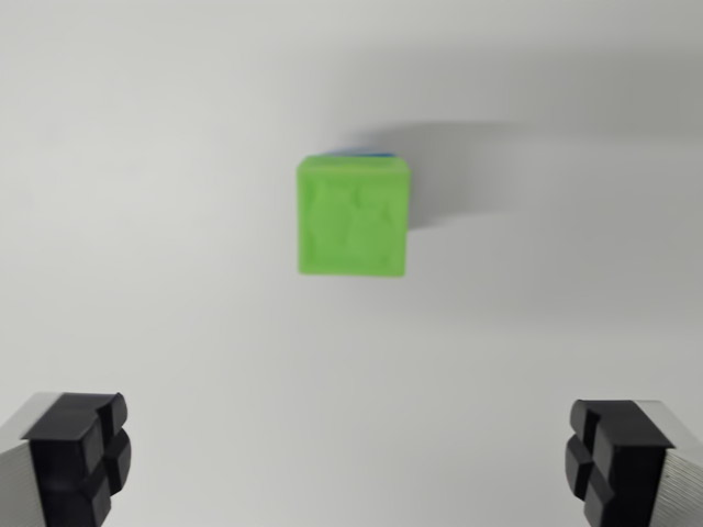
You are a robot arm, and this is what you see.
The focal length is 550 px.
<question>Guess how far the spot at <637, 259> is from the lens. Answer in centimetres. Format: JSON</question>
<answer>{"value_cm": 38.7}</answer>
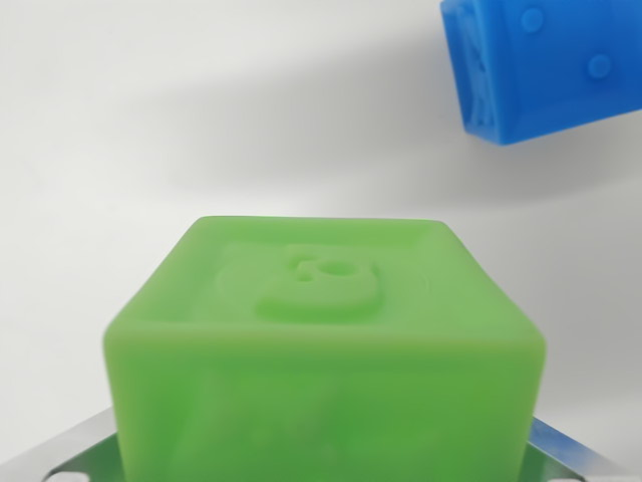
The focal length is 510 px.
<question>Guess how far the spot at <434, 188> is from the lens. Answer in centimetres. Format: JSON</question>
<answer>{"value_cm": 23.4}</answer>
